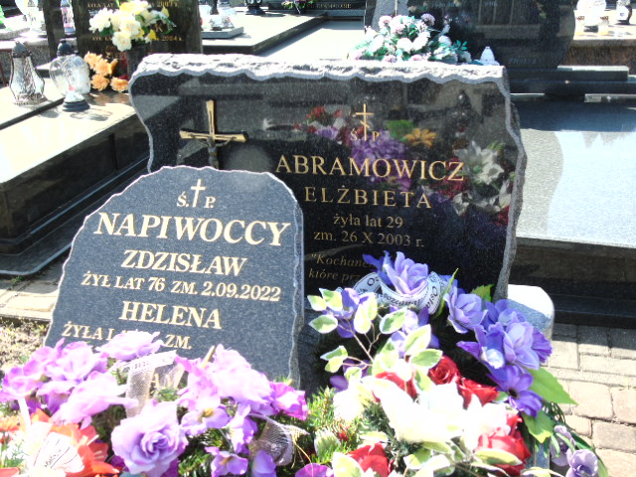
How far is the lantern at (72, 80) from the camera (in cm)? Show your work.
Edges: (60, 41), (88, 109)
Physical size ≈ 38.2 cm
Size in the image = √((88 − 60)² + (109 − 41)²) = 74 px
Focal length ≈ 730 px
Depth = focal length × physical size ÷ size in the image = 730 × 38.2 ÷ 74 = 376.8 cm
